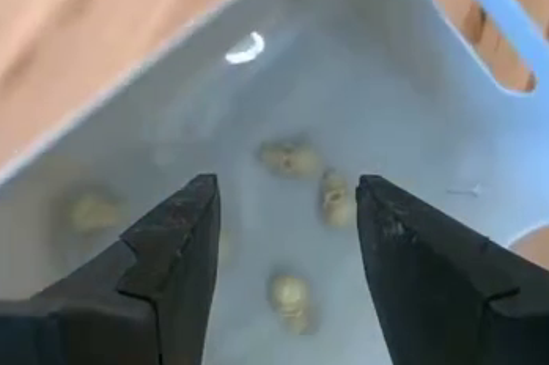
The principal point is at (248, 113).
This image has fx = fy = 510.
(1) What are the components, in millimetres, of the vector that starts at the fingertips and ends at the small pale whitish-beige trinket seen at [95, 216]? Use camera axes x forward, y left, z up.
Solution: (106, 75, -25)
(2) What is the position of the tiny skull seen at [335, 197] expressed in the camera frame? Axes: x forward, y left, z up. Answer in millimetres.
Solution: (240, -42, -40)
